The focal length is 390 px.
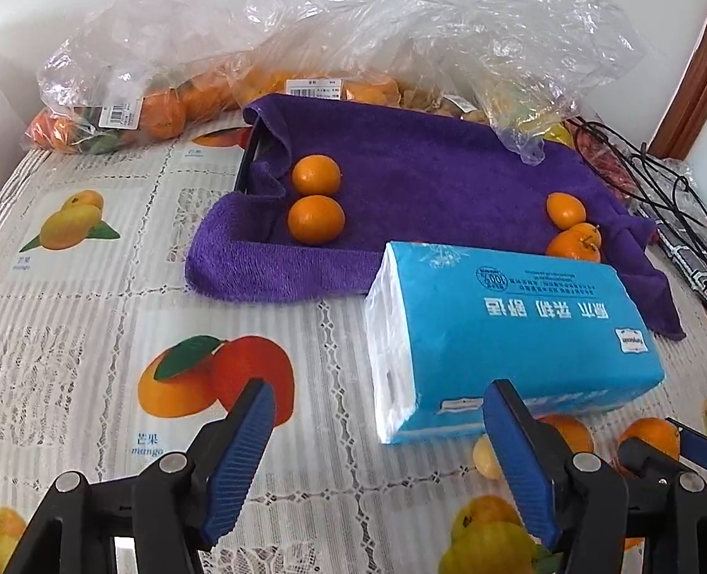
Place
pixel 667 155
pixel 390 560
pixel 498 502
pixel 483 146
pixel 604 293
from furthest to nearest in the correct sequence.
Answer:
pixel 667 155 → pixel 483 146 → pixel 604 293 → pixel 498 502 → pixel 390 560

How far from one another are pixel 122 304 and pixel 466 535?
22.3cm

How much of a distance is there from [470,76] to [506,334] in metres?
0.289

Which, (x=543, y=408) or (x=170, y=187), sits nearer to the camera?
(x=543, y=408)

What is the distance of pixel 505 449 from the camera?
0.091 m

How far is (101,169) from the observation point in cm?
27.5

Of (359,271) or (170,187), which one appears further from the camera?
(170,187)

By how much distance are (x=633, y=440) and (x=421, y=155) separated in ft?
0.981

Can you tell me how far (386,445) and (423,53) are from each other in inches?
12.99

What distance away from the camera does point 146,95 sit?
26.7cm

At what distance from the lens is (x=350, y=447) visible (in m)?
0.174

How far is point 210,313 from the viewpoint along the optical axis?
0.685 ft

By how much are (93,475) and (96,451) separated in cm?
1.3

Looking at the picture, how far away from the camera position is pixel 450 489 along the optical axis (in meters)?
0.165

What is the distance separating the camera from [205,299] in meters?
0.214

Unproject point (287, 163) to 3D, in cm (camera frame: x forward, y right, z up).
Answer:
(29.4, -5.3, 9.7)

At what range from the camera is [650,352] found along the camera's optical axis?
0.167 meters

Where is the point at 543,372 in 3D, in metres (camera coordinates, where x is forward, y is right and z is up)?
(0.148, 0.080, -0.037)

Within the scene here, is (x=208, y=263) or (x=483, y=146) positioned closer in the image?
(x=208, y=263)

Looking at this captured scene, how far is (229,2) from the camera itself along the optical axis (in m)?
0.210

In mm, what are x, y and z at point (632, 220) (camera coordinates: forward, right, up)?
(283, 253, 61)

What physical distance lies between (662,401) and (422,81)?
0.359 meters

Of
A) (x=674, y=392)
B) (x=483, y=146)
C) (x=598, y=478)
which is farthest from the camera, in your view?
(x=483, y=146)
